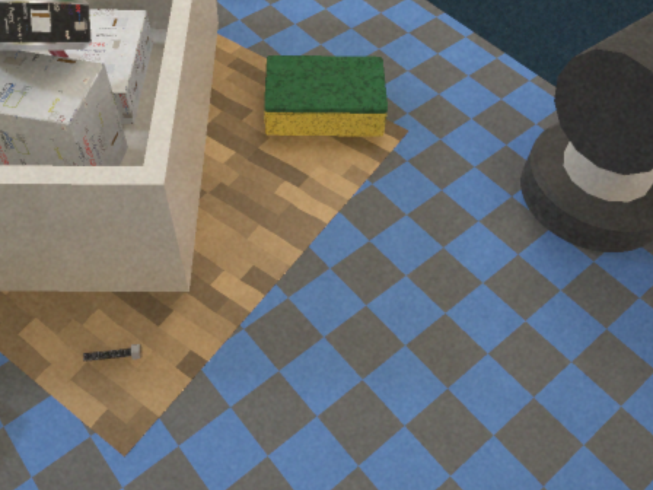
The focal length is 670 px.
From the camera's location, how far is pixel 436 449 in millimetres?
419

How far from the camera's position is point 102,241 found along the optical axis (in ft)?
1.36

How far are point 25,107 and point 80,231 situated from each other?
103 millimetres

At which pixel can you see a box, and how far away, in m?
(8, 102), 0.438 m

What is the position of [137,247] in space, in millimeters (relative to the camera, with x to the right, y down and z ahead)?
(-121, 1, 422)

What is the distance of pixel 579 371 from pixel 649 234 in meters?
0.12

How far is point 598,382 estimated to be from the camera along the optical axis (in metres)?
0.45

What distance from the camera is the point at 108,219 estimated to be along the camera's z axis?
1.301ft

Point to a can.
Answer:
(24, 22)

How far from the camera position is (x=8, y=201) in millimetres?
380

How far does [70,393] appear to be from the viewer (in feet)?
1.40

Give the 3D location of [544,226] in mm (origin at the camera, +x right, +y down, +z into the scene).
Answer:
(165, -14, 513)

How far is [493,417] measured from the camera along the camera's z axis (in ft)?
1.42

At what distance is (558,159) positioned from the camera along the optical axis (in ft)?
1.68
